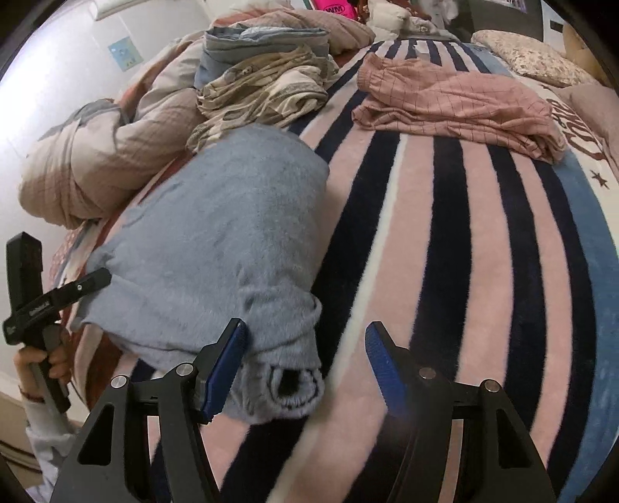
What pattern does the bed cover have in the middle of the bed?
It has broad stripes, mainly pink and dark navy or black.
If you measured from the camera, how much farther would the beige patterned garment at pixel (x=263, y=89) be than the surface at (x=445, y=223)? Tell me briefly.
Around 0.196 meters, I think.
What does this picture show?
A gripper's two fingers are over a striped bed with a grey cloth item and several piles of fabric on it, while a hand holds another black gripper device at the left.
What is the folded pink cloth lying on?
The striped bed cover
